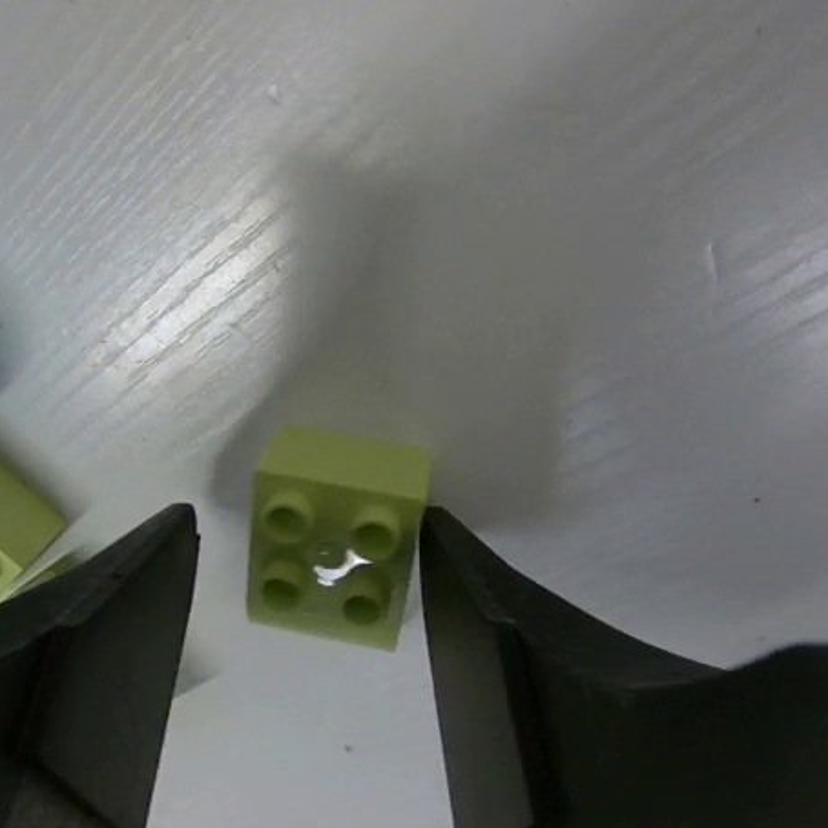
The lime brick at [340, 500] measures one inch across.
